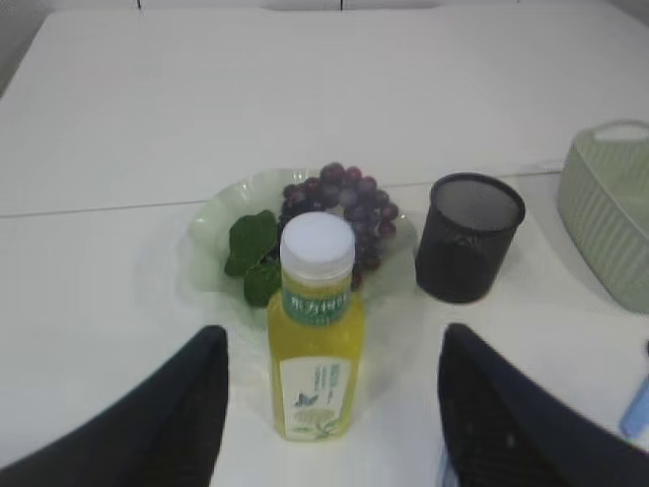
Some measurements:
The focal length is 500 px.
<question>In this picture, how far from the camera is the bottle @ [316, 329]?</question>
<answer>about 292 millimeters</answer>
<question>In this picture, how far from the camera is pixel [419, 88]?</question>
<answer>about 800 millimeters</answer>
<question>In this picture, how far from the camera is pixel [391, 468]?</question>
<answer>about 379 millimeters</answer>
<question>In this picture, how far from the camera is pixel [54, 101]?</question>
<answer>about 729 millimeters</answer>
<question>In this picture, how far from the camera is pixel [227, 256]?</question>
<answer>about 486 millimeters</answer>
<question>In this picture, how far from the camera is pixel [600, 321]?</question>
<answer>about 484 millimeters</answer>
